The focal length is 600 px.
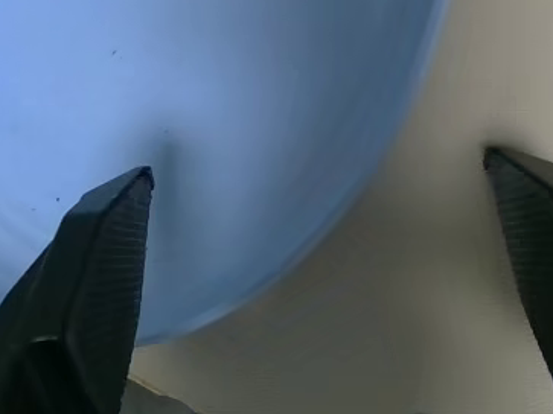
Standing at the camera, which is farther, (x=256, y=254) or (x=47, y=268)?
(x=256, y=254)

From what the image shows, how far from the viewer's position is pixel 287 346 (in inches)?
6.10

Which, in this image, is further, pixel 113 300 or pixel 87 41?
pixel 87 41

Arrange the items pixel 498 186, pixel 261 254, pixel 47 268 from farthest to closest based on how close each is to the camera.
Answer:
pixel 261 254 → pixel 498 186 → pixel 47 268

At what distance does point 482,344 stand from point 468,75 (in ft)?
0.200

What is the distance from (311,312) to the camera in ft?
0.499

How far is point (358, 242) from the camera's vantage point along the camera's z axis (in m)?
0.147

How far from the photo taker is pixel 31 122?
18.4 cm

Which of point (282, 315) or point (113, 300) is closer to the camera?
point (113, 300)

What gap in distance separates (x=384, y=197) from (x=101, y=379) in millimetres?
79

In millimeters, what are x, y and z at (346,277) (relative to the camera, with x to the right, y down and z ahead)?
(17, 17, 148)

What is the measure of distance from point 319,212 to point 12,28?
0.118 m

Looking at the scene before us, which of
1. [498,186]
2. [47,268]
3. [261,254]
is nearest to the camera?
[47,268]

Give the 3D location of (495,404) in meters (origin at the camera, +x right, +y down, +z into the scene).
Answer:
(0.048, 0.043, 0.136)

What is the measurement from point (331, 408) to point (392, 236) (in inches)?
1.77

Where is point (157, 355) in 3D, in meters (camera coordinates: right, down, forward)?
(-0.033, 0.041, 0.171)

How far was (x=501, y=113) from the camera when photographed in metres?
0.134

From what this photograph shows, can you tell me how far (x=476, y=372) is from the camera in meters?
0.137

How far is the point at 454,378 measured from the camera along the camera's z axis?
0.139 metres

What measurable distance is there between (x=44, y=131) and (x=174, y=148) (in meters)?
0.047

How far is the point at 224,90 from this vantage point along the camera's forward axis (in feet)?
0.511

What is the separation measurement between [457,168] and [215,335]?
0.250 feet

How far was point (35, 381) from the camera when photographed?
8.4cm
